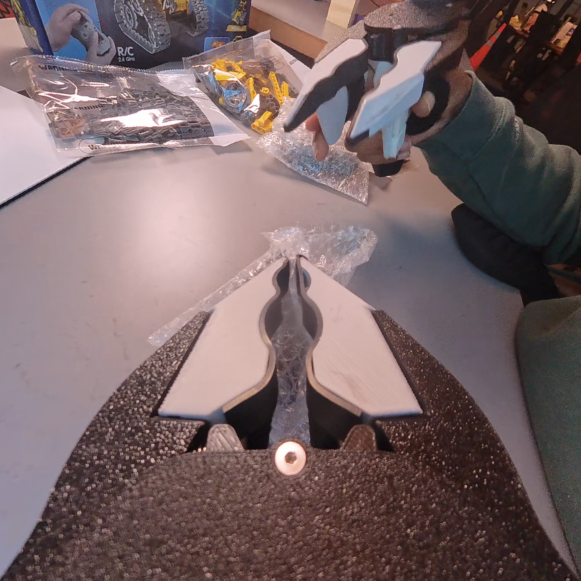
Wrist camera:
Depth estimate for the surface at (483, 122), please. Answer in cm.
27.2 cm
Could you work out the distance between the surface at (314, 329) and the surface at (483, 122) (cm)?
32.0 cm
Measured from the camera, is the surface at (376, 392) farther than the surface at (355, 5)?
No
